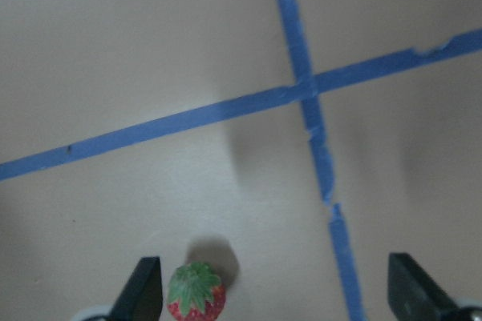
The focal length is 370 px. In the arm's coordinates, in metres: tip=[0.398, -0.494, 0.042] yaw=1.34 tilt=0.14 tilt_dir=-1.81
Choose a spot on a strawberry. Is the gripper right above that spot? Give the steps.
Strawberry: pixel (196, 298)
Spot straight below the gripper: (278, 226)
Gap right in the picture ≈ -0.043 m
Gap up in the picture ≈ -0.034 m
Picture right, in the arm's axes = (cos(yaw), sin(yaw)) = (cos(1.34), sin(1.34)) = (0.229, 0.973)
Picture up, in the arm's axes = (-sin(yaw), cos(yaw)) = (-0.973, 0.229)
Move = gap right × picture right + gap up × picture up = -0.043 × (0.229, 0.973) + (-0.034) × (-0.973, 0.229) = (0.023, -0.050) m
Goal = tip + move = (0.398, -0.494) + (0.023, -0.050) = (0.421, -0.544) m
Distance to move = √(0.023² + (-0.050)²) = 0.055 m
Lined up (within 0.02 m)? 0.055 ≥ 0.02, so no
